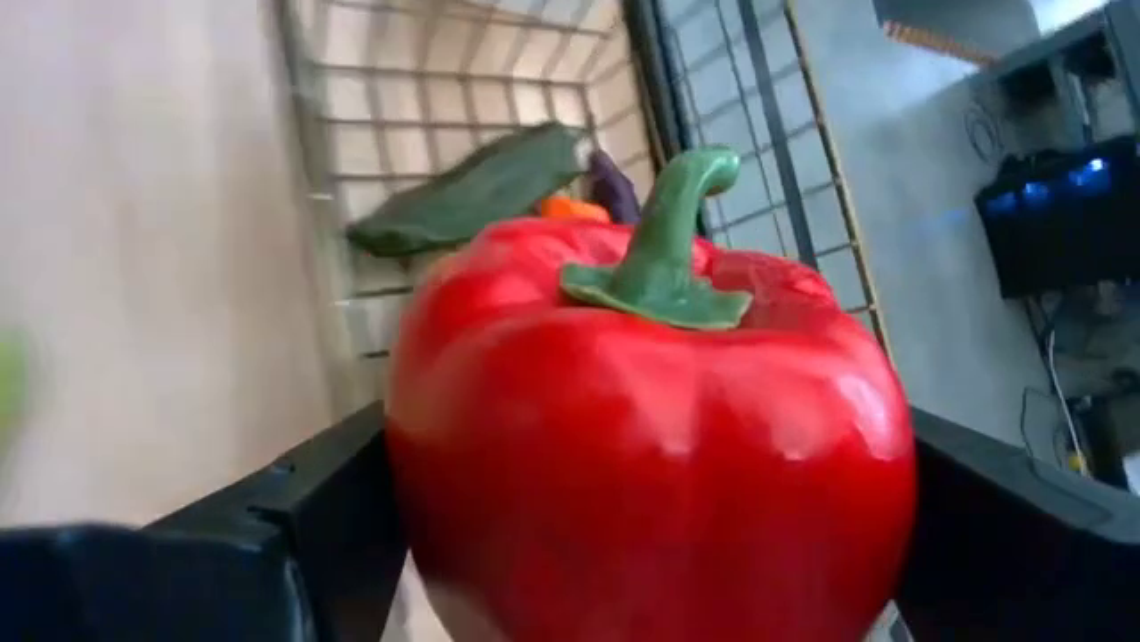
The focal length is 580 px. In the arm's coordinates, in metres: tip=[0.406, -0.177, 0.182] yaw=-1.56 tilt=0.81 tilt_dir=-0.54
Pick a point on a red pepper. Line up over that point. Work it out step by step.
Red pepper: pixel (651, 443)
Spot straight below the gripper: (623, 421)
Offset right in the picture ≈ -0.022 m, ignoring height (the point only appears right of the landing spot because of the viewpoint)
Offset up in the picture ≈ -0.009 m
Picture right, in the arm's axes = (cos(yaw), sin(yaw)) = (cos(-1.56), sin(-1.56)) = (0.011, -1.000)
Picture up, in the arm's axes = (-sin(yaw), cos(yaw)) = (1.000, 0.011)
Move = offset right * picture right + offset up * picture up = -0.022 * (0.011, -1.000) + (-0.009) * (1.000, 0.011) = (-0.009, 0.022) m
Target = tip + move = (0.406, -0.177) + (-0.009, 0.022) = (0.397, -0.155) m
Distance to move = sqrt((-0.009)^2 + 0.022^2) = 0.024 m
Already lined up (within 0.02 m)? 0.024 >= 0.02, so no
